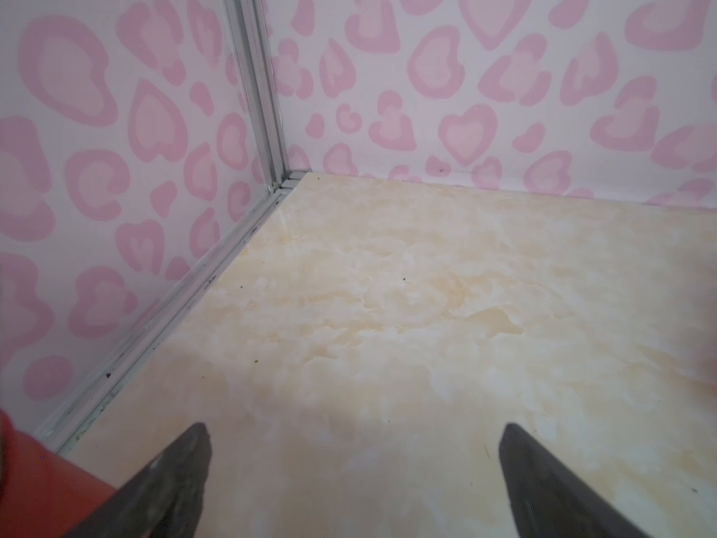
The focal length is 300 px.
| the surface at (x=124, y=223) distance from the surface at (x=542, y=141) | 492 mm |
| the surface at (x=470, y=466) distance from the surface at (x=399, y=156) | 383 mm |
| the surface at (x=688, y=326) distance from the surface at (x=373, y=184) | 344 mm |
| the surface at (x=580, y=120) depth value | 369 mm |
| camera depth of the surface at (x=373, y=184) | 434 mm |
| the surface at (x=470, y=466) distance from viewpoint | 179 mm |
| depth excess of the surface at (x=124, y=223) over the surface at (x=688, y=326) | 47 mm |
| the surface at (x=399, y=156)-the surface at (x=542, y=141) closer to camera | the surface at (x=542, y=141) |
